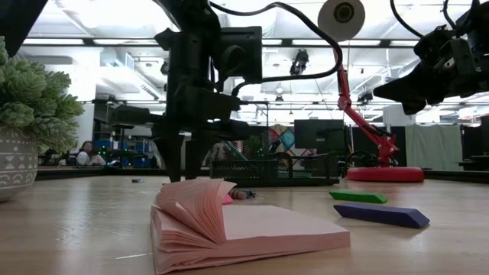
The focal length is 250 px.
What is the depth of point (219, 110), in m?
0.281
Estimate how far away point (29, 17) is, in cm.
39.1
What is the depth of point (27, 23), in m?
0.392
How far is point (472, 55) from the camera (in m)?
0.314
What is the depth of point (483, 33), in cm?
38.0
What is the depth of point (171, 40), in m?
0.338
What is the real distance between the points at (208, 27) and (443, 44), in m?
0.317
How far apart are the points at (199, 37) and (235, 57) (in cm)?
6.2
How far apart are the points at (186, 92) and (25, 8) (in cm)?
31.8
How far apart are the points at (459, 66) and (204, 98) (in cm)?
32.3
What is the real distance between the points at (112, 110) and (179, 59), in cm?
10.7
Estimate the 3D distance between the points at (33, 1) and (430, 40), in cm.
62.3
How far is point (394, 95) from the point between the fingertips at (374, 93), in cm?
3.0
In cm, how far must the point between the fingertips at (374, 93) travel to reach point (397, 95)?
3.4
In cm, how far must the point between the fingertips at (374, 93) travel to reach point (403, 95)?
4.3
